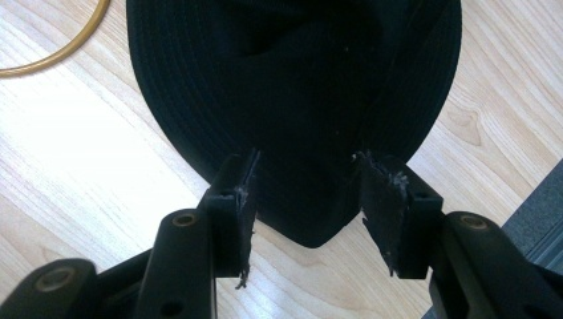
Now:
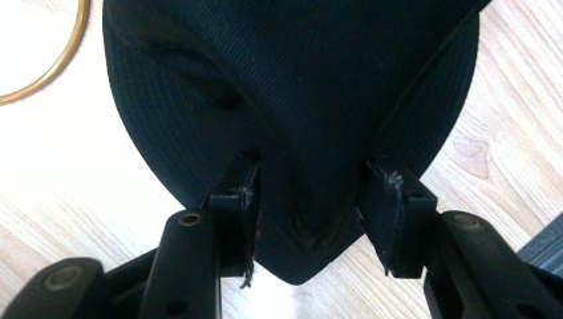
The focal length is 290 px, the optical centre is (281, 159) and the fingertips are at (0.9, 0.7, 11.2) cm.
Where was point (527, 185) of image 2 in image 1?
[515, 151]
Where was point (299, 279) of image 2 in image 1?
[313, 243]
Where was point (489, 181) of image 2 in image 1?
[481, 148]
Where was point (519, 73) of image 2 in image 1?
[497, 52]
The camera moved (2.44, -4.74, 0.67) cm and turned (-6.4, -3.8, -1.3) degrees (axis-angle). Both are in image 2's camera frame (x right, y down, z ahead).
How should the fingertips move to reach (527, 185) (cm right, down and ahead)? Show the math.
In image 1: (515, 151)
Lens distortion: small
Without the rotation = (515, 151) rotated by (6.4, 3.8, 1.3) degrees = (551, 123)
Parallax in y = 123 - 185 = -62 px
Pixels from centre = 123 - 159 = -36 px
Depth = (focal length * move down - pixels from centre * move ahead) / parallax = (290 * (-4.74) - (-36) * 0.67) / (-62) = (-1374.6 - (-24.12)) / (-62) = -1350.48 / (-62) = 21.8 cm
Right of the camera ≈ 18.8 cm
Down from the camera ≈ 2.0 cm
From the fingertips = (right, down, depth) - fingertips = (18.8, 2.0, 21.8) - (0.9, 0.7, 11.2) = (17.9, 1.3, 10.6) cm
Is that point where the fingertips would close? no
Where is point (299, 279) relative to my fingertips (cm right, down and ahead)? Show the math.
In image 1: (313, 243)
Lens distortion: small
Without the rotation = (313, 243) rotated by (6.4, 3.8, 1.3) degrees = (330, 210)
Parallax in y = 210 - 279 = -69 px
Pixels from centre = 210 - 159 = 51 px
Depth = (focal length * move down - pixels from centre * move ahead) / parallax = (290 * (-4.74) - 51 * 0.67) / (-69) = (-1374.6 - 34.17) / (-69) = -1408.77 / (-69) = 20.4 cm
Right of the camera = (x - centre x) * depth / focal length = (299 - 281) * 20.4 / 290 = 1.3 cm
Down from the camera = (y - centre y) * depth / focal length = (279 - 159) * 20.4 / 290 = 8.4 cm
From the fingertips = (right, down, depth) - fingertips = (1.3, 8.4, 20.4) - (0.9, 0.7, 11.2) = (0.4, 7.7, 9.2) cm
Is that point where the fingertips would close? no
